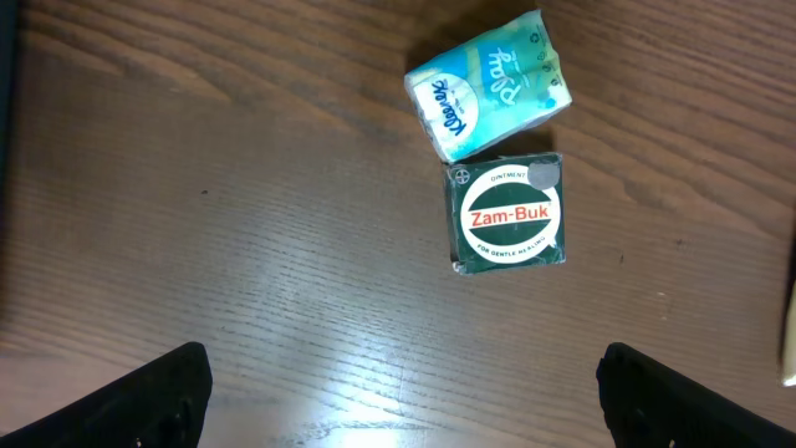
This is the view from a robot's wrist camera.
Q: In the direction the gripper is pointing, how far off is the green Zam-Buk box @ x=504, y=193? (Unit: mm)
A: 137 mm
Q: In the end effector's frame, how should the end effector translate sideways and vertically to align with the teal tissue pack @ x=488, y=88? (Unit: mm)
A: 44 mm right, 44 mm up
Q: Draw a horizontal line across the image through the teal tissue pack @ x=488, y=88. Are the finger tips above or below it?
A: below
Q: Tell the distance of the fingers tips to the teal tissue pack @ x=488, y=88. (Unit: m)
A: 0.154 m
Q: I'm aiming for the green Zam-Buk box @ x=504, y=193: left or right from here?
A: right
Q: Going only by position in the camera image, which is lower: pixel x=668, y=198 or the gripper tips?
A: the gripper tips
